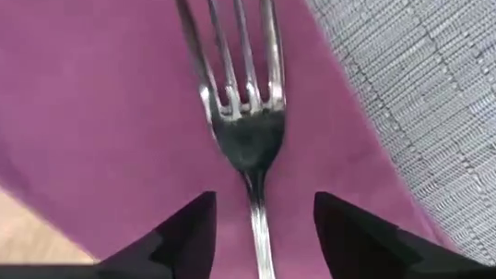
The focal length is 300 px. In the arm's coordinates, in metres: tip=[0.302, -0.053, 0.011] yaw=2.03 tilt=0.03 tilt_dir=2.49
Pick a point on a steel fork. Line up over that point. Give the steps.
Steel fork: pixel (250, 142)
Where the gripper would land: (268, 195)
Error right in the picture ≈ -0.007 m
Error up in the picture ≈ 0.021 m
Picture right, in the arm's axes = (cos(yaw), sin(yaw)) = (cos(2.03), sin(2.03)) = (-0.443, 0.896)
Picture up, in the arm's axes = (-sin(yaw), cos(yaw)) = (-0.896, -0.443)
Move = error right × picture right + error up × picture up = -0.007 × (-0.443, 0.896) + 0.021 × (-0.896, -0.443) = (-0.016, -0.016) m
New position = tip + move = (0.302, -0.053) + (-0.016, -0.016) = (0.286, -0.069) m
Distance to move = √((-0.016)² + (-0.016)²) = 0.023 m
Already lined up (within 0.02 m)? 0.023 ≥ 0.02, so no
